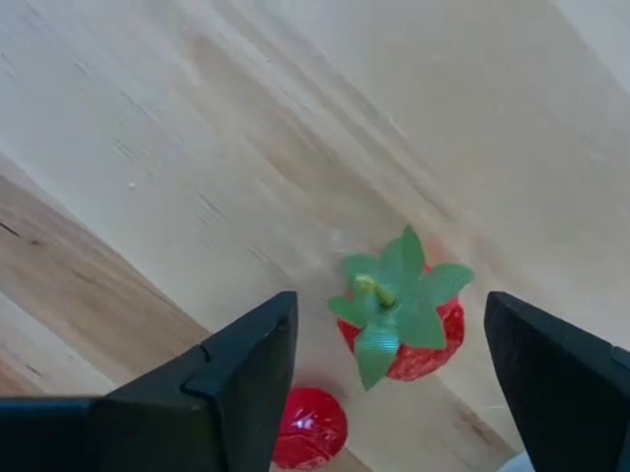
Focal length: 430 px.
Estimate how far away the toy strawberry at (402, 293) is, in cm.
10.9
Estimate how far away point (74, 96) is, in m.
0.12
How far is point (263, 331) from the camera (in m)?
0.08
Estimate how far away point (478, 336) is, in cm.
12.9
